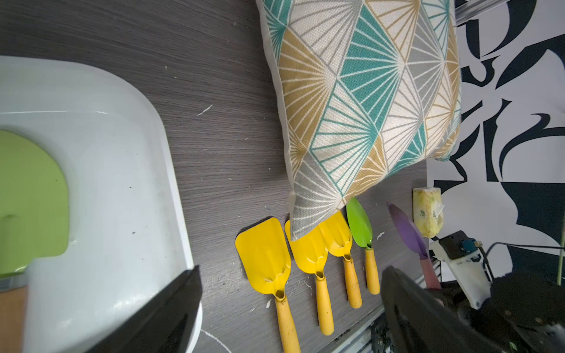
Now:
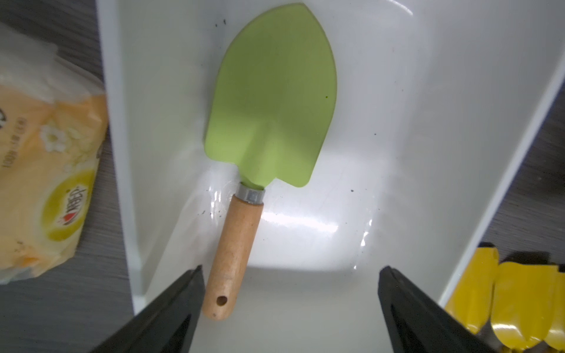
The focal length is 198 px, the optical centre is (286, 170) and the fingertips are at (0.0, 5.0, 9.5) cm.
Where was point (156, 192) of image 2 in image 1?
out of view
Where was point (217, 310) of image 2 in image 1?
out of view
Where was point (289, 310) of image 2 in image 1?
out of view
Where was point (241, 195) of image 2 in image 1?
out of view
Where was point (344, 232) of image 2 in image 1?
[146, 267]
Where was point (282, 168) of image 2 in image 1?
[37, 248]
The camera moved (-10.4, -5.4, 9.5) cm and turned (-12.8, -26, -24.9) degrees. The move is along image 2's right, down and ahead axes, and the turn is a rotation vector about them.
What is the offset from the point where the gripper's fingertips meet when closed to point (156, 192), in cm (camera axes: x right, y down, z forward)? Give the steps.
In image 1: out of view, so can't triangulate
Depth ≈ 9.3 cm
Right of the camera = (x - centre x) * depth / focal length = (156 - 286) * 9.3 / 198 = -6.1 cm
Down from the camera = (y - centre y) * depth / focal length = (192 - 170) * 9.3 / 198 = 1.0 cm
From the fingertips = (right, down, depth) - fingertips = (-6.1, 1.0, 9.3) - (0.0, 5.0, 9.5) = (-6.1, -4.0, -0.2) cm
Between the fingers? no
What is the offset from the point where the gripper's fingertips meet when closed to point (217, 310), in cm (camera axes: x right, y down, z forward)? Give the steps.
In image 1: out of view, so can't triangulate
Depth ≈ 12.8 cm
Right of the camera ≈ -4.5 cm
Down from the camera ≈ 8.5 cm
From the fingertips = (right, down, depth) - fingertips = (-4.5, 8.5, 12.8) - (0.0, 5.0, 9.5) = (-4.5, 3.5, 3.3) cm
Between the fingers? no
